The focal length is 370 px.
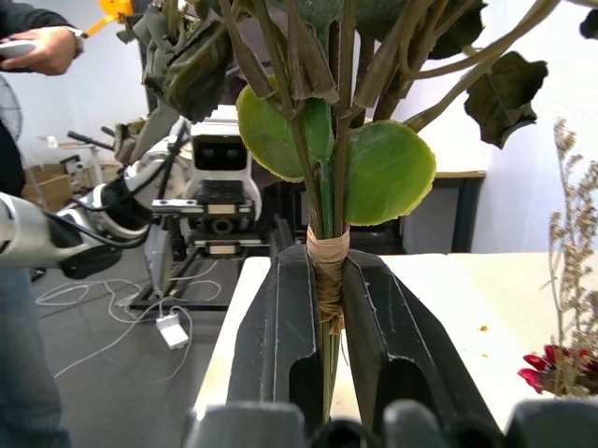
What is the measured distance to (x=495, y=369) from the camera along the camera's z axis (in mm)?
423

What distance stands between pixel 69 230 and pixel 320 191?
13.42 inches

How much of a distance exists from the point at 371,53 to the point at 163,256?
0.197m

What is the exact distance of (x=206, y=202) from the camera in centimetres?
26.4

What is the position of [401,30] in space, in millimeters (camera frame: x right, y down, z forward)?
(20, -36, 69)

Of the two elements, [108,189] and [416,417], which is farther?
[108,189]

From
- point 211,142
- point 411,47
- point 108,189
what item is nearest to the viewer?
point 411,47

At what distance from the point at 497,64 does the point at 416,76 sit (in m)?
0.024

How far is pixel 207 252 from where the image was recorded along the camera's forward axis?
0.900ft

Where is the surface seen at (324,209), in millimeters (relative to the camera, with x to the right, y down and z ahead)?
(7, -3, 83)

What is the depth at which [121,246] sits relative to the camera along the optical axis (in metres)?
0.350

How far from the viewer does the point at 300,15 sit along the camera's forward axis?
69 mm

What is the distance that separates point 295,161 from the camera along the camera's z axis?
0.268ft

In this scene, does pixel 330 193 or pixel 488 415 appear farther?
pixel 330 193

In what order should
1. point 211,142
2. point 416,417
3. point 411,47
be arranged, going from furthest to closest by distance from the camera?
point 211,142, point 411,47, point 416,417

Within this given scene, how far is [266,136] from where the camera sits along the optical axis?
8.3 centimetres

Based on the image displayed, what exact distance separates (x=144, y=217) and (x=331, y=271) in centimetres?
31.1

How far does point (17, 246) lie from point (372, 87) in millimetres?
338

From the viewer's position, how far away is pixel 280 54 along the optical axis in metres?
0.073

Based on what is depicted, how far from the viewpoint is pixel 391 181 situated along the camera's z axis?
0.266 feet

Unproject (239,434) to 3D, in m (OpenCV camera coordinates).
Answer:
(-0.007, 0.026, 0.046)
